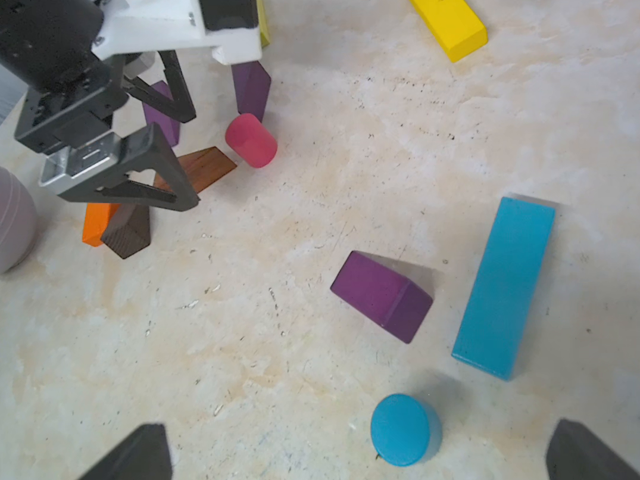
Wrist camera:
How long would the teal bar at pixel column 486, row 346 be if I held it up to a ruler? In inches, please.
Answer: 3 in.
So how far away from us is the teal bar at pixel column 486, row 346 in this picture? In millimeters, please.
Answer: 204 mm.
